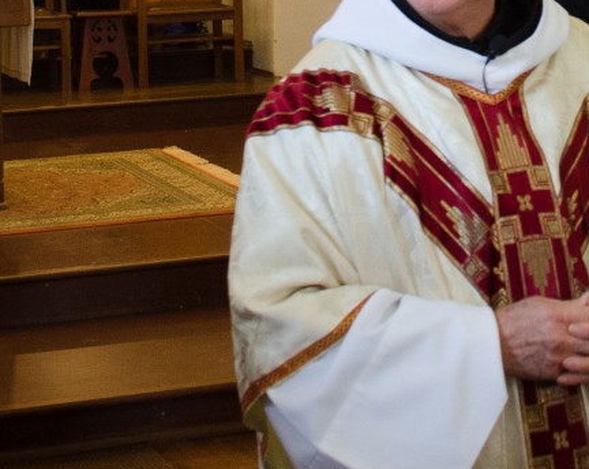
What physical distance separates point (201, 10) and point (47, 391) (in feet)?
18.0

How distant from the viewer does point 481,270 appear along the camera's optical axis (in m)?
2.05

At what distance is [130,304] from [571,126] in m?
3.25

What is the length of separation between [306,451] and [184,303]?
3.34 m

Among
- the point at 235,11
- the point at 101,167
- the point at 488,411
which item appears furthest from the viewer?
the point at 235,11

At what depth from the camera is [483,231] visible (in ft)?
6.73

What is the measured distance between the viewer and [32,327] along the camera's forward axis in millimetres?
5101

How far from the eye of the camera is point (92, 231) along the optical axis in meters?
5.72

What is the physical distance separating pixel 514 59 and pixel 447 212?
0.82ft

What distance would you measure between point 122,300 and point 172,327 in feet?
0.76

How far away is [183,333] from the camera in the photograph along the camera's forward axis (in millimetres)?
5025

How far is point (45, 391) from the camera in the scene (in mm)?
4429

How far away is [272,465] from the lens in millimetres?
2097

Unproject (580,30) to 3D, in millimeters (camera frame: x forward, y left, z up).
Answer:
(2275, -433, 308)

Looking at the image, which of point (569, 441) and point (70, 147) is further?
point (70, 147)

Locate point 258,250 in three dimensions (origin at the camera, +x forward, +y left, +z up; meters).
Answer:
(1.96, 0.05, -0.02)

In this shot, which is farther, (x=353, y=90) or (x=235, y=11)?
(x=235, y=11)

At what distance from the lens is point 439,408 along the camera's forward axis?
1.91 m

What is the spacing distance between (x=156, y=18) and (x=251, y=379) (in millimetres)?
7693

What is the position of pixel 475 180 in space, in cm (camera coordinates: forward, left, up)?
(205, -24, 7)

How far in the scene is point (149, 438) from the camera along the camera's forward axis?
4.43m

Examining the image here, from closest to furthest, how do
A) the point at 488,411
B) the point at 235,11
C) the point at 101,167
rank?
the point at 488,411, the point at 101,167, the point at 235,11

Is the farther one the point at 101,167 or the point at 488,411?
the point at 101,167
